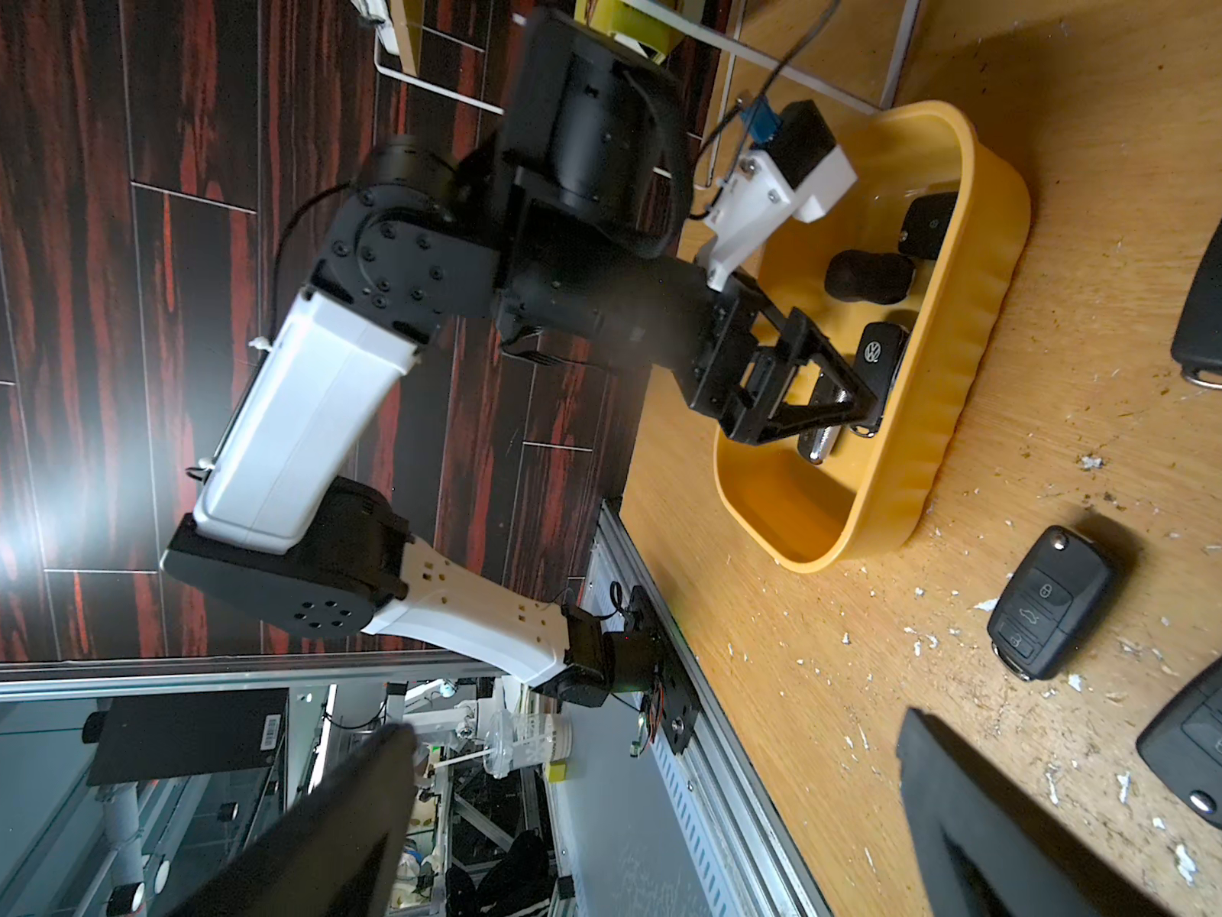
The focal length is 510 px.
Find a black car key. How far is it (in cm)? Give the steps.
Pixel: (1056, 594)
Edges: (1009, 667), (1091, 543)
Apparent size = √((1091 − 1009)² + (667 − 543)²) = 149 px
Real size ≈ 6.4 cm
Distance from the camera = focal length × real size / apparent size = 510 × 6.4 / 149 = 21.9 cm
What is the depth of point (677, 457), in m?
0.620
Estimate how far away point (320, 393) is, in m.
0.271
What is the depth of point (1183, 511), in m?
0.199
